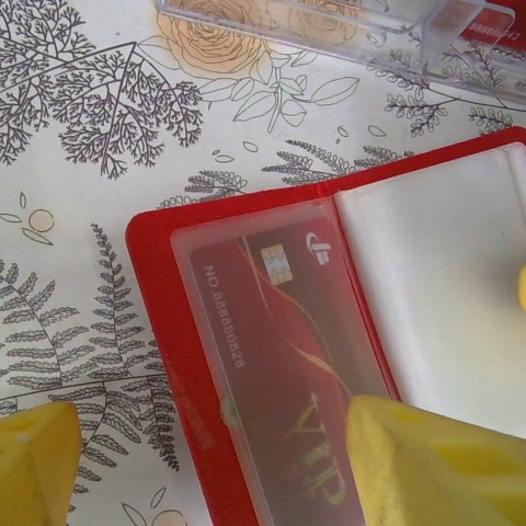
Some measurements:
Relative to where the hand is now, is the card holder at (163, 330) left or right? left
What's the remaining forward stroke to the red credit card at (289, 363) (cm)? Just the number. 3.1
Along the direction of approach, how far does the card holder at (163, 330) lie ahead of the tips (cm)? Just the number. 3.1
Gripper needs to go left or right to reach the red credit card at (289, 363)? right
